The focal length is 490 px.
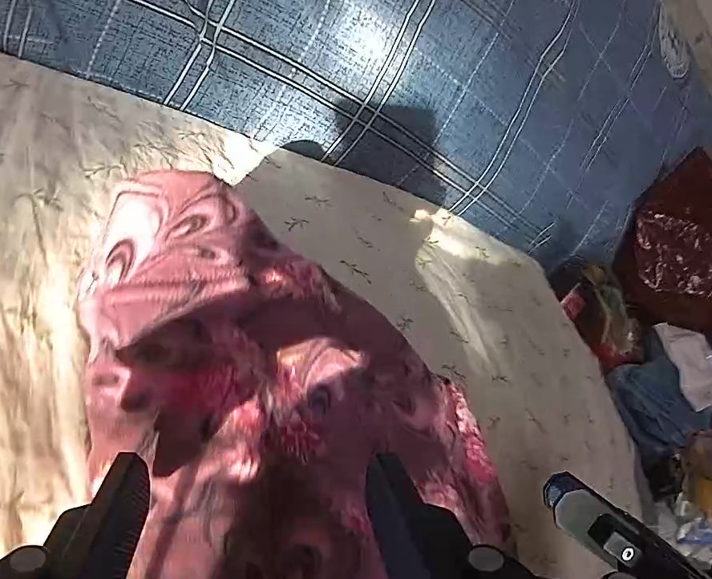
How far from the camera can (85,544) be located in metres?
0.068

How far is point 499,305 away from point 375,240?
153mm

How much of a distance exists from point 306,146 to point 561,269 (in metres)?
0.420

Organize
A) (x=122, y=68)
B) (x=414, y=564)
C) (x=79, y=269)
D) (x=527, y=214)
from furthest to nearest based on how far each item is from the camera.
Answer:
(x=527, y=214) → (x=122, y=68) → (x=79, y=269) → (x=414, y=564)

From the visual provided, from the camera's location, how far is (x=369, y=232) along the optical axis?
0.395 meters

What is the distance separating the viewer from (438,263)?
1.438ft

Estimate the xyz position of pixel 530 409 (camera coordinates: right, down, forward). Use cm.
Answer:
(15.3, 9.8, 39.8)

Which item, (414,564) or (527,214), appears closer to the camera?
(414,564)

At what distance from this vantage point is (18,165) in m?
0.205

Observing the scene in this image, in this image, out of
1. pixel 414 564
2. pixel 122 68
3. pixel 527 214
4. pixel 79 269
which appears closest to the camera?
pixel 414 564

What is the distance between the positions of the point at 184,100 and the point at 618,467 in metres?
0.583

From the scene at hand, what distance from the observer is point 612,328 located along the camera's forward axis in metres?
0.612

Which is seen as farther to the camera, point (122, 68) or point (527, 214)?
point (527, 214)

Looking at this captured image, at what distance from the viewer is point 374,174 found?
46.4 centimetres

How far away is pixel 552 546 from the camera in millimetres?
322

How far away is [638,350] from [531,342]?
26.7 centimetres

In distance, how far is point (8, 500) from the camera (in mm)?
124

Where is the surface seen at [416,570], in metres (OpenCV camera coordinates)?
(0.013, 0.050, 0.078)

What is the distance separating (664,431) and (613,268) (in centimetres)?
24.0

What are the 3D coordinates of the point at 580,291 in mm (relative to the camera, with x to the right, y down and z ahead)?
(312, -4, 636)

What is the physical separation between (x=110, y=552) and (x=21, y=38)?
37.2cm

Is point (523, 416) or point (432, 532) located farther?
point (523, 416)

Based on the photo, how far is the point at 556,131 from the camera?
1.622ft
